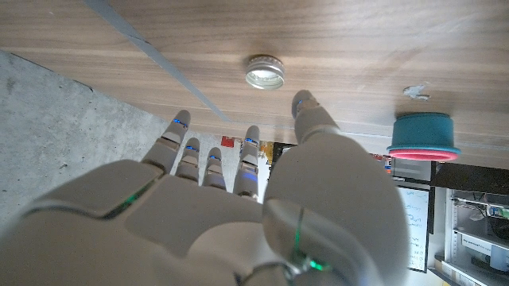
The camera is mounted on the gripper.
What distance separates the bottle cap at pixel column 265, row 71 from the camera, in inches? Roughly 6.5 in.
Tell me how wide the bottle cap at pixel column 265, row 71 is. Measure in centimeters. Just about 3.6 cm.
